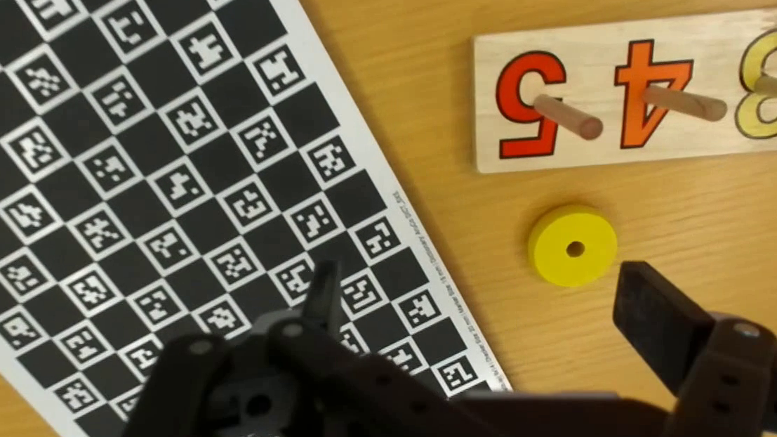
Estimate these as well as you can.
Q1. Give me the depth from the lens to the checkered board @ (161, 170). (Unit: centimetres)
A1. 20.8 cm

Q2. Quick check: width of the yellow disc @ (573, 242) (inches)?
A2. 1.5 in

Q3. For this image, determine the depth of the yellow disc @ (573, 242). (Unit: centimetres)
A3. 22.6 cm

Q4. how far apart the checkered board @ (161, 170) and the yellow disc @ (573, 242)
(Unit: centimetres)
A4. 17.6 cm

